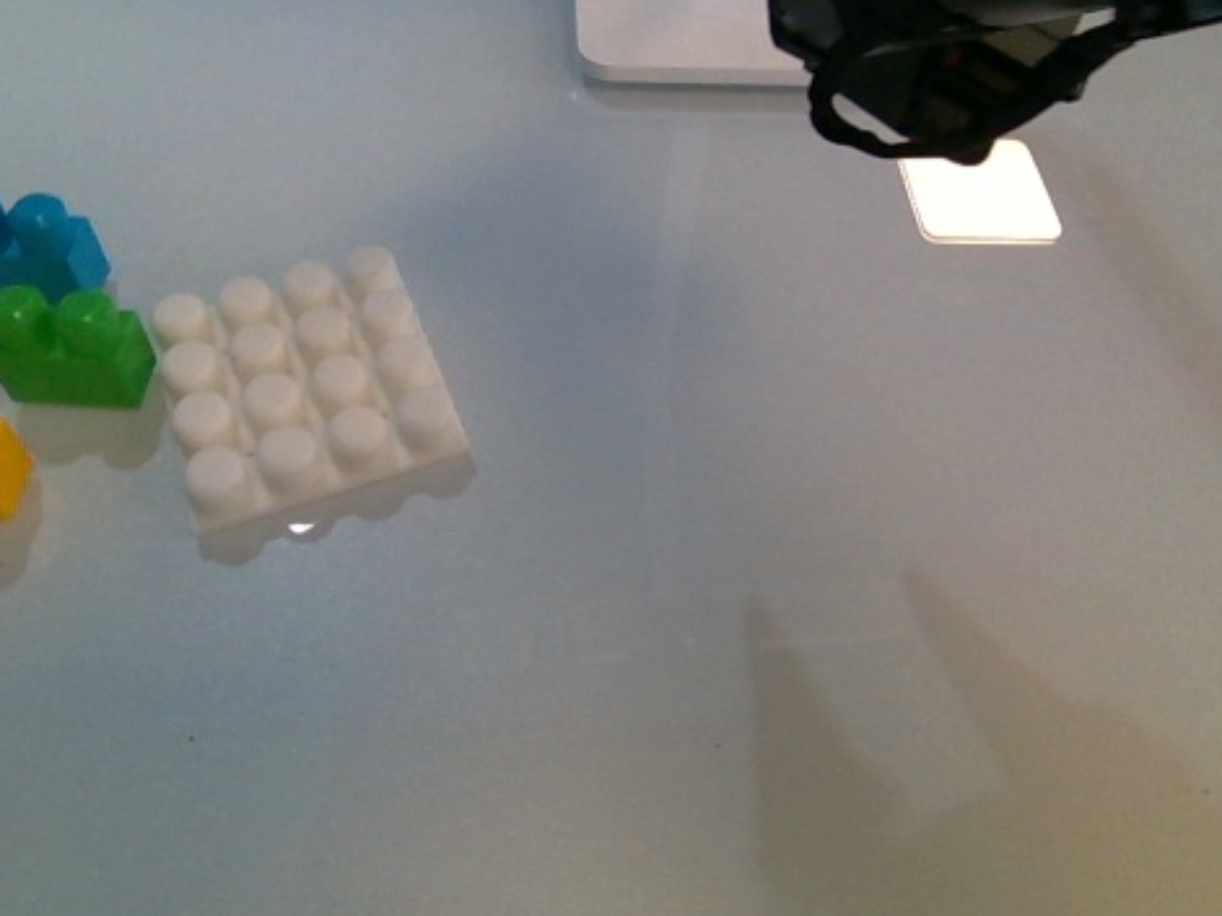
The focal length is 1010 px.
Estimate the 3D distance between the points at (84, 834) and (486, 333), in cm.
28.2
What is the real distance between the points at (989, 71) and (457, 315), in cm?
29.8
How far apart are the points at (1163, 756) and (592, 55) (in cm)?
50.3
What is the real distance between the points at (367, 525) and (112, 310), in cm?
15.7
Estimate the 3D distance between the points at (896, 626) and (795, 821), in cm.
10.4
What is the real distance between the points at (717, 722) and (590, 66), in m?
0.44
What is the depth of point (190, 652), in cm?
43.1
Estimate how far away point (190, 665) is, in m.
0.43
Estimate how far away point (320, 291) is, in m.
0.52
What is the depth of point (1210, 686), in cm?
42.9
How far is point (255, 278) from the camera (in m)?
0.52
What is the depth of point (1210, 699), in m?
0.43
